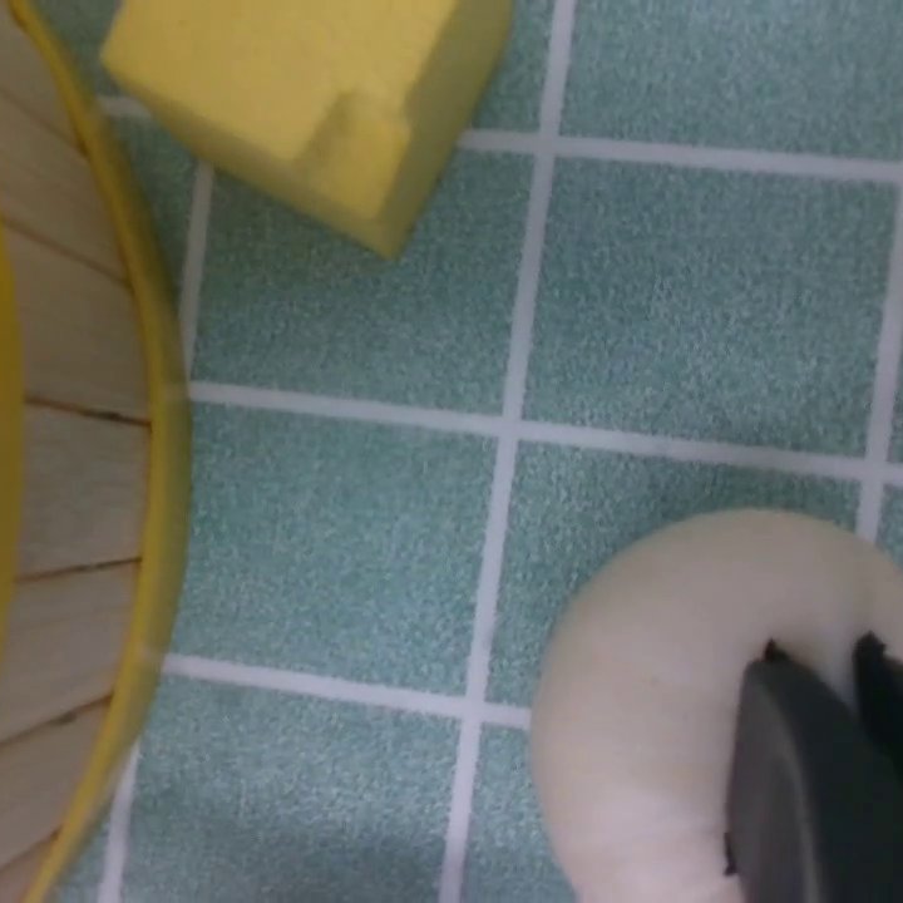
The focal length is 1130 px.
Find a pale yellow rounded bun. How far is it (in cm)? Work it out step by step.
Location: (749, 578)
Opposite edges: (552, 845), (870, 547)
Apparent size = sqrt((870 - 552)^2 + (845 - 547)^2) = 436 px
Actual size: about 4.8 cm
Distance = focal length * actual size / apparent size = 1130 * 4.8 / 436 = 12.4 cm
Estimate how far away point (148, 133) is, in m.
0.16
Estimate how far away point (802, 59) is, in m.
0.15
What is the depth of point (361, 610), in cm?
15.8
